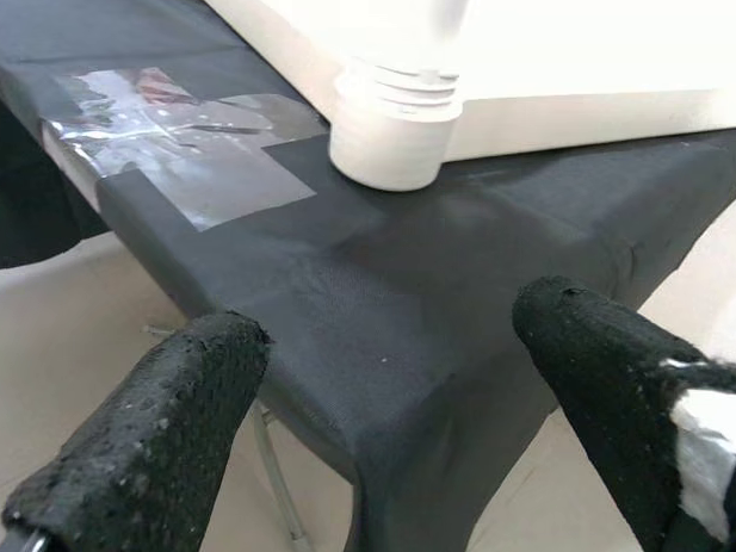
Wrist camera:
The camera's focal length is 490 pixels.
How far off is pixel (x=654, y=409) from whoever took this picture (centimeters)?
6cm

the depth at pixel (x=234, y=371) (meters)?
0.09m

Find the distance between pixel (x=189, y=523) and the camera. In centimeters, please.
7cm

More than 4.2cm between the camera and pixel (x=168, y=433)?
yes

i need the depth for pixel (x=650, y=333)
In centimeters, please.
7cm

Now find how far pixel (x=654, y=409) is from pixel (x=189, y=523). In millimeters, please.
64mm

